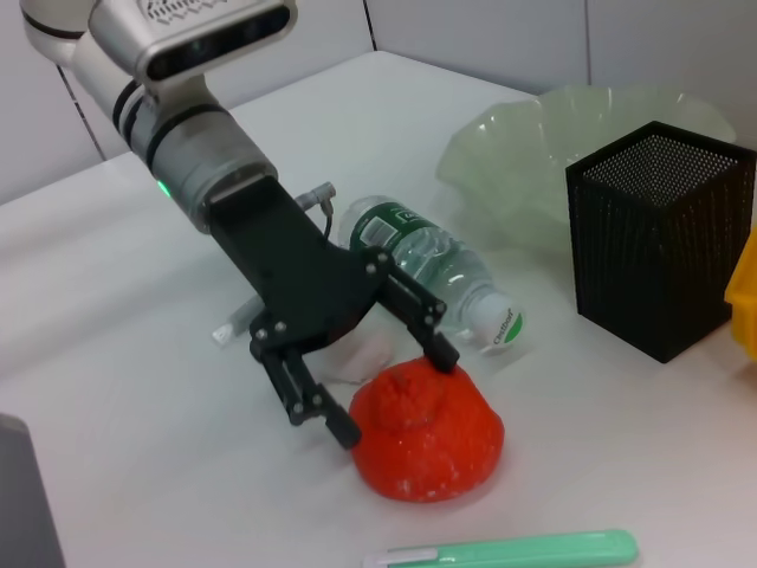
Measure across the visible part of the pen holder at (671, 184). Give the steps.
Physical span ≈ 12.9 cm
Edge pixels: (625, 339), (676, 127)
Span in the image = √((676 − 625)² + (339 − 127)²) = 218 px
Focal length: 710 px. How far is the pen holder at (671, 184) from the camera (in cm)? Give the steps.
Depth = focal length × physical span ÷ span in the image = 710 × 12.9 ÷ 218 = 42.0 cm
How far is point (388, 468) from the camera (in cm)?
36.9
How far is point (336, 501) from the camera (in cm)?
39.5
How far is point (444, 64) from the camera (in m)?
0.912
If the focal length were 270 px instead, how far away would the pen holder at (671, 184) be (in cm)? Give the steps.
Depth = focal length × physical span ÷ span in the image = 270 × 12.9 ÷ 218 = 16.0 cm
